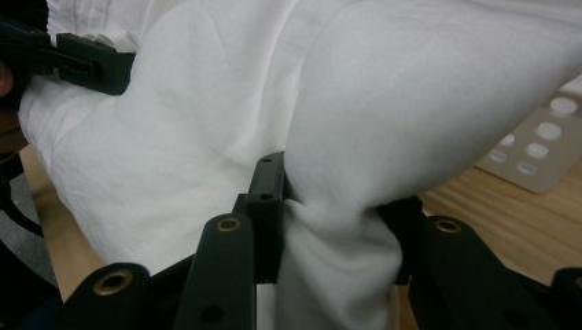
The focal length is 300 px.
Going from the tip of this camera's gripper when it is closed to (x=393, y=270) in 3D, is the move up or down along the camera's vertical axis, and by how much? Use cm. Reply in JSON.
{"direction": "down", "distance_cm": 1.9}

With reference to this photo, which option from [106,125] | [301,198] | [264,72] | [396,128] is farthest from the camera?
[106,125]

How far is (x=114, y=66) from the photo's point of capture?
5.67 inches

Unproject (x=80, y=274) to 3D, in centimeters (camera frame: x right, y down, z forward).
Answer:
(-15.9, 8.3, 22.4)

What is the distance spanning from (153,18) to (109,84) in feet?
0.134

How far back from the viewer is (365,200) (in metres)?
0.070

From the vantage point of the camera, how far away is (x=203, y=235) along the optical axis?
65mm

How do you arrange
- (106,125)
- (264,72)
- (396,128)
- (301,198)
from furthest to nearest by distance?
1. (106,125)
2. (264,72)
3. (301,198)
4. (396,128)

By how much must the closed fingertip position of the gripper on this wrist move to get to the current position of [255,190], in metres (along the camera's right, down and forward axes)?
(-0.018, 0.000, -0.034)

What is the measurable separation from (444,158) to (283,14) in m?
0.070

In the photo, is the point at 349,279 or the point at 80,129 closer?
the point at 349,279

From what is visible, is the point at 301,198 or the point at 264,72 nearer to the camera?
the point at 301,198

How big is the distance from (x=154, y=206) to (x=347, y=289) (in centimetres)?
7.8

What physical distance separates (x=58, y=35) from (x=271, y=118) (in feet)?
0.400

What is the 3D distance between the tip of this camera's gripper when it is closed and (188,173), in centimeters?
4.7

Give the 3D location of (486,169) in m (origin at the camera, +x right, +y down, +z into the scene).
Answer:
(0.123, 0.003, 0.185)

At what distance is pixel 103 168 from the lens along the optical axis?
13.6 cm

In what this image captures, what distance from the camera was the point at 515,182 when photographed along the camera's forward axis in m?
0.176

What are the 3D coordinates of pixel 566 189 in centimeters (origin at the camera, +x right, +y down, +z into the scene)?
(15.9, 1.4, 17.1)

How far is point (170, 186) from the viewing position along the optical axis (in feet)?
0.360

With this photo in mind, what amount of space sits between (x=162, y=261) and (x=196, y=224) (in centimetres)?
1.9

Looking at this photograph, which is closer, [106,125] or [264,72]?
[264,72]

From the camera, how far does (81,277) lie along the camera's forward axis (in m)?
0.222

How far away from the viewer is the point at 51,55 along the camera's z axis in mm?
146

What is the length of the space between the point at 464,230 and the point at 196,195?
0.084 metres

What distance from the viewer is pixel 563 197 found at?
0.553ft

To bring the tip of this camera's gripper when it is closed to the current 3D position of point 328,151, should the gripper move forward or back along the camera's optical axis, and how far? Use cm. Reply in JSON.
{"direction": "back", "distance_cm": 3.6}
